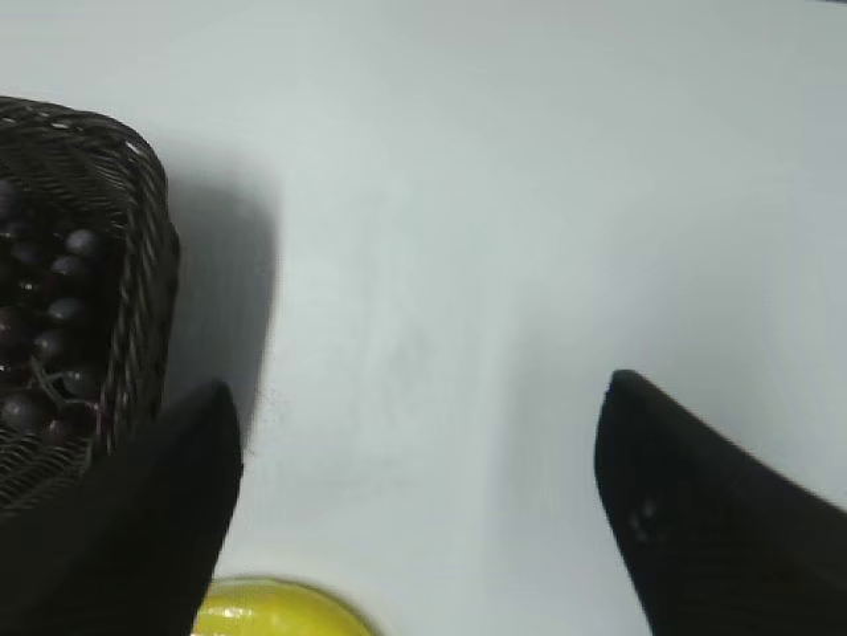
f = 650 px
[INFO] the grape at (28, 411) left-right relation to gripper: left
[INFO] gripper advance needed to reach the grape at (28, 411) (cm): 17
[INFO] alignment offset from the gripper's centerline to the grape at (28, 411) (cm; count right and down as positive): [-19, 11]
